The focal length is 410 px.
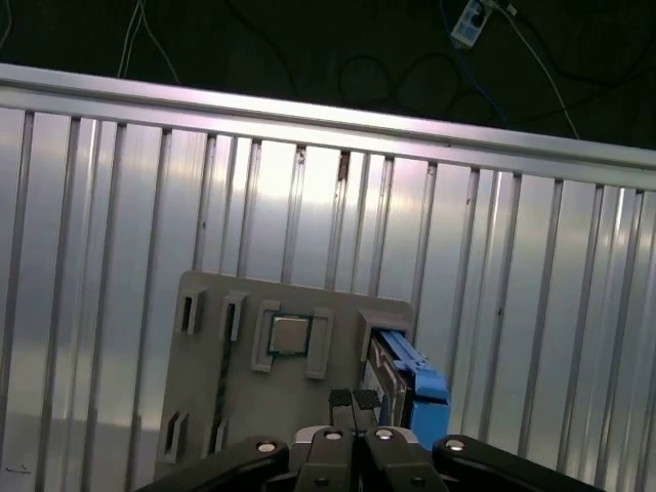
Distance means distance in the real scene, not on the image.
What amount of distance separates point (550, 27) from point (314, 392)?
134.4 cm

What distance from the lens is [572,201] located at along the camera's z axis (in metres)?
0.376

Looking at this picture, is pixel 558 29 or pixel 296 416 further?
pixel 558 29

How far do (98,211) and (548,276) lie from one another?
41.5cm

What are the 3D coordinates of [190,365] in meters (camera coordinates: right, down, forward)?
(-0.119, 0.101, 0.357)

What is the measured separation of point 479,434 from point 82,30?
1401mm

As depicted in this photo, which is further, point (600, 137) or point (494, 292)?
point (600, 137)

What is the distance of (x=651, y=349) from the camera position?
1.255 ft

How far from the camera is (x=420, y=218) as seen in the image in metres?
0.370

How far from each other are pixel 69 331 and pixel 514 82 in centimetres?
129.2

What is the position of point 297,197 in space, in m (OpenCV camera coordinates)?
(-0.025, -0.048, 0.368)

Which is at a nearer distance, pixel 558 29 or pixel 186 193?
pixel 186 193

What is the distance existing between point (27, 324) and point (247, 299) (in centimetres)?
19.9

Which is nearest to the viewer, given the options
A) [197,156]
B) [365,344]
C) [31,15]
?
[365,344]

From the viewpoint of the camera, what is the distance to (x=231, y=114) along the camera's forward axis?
36.8cm

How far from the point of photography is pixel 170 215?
1.187ft

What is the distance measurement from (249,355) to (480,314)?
214 mm

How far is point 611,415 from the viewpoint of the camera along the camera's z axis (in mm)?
384

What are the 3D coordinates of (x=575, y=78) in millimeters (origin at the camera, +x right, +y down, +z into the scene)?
(753, -520, 1213)

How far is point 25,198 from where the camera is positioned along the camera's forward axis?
359mm

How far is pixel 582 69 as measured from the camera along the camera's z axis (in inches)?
47.74

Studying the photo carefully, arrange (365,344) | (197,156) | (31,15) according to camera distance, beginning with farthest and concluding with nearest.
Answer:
(31,15) > (197,156) > (365,344)

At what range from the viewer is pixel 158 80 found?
1.162 meters
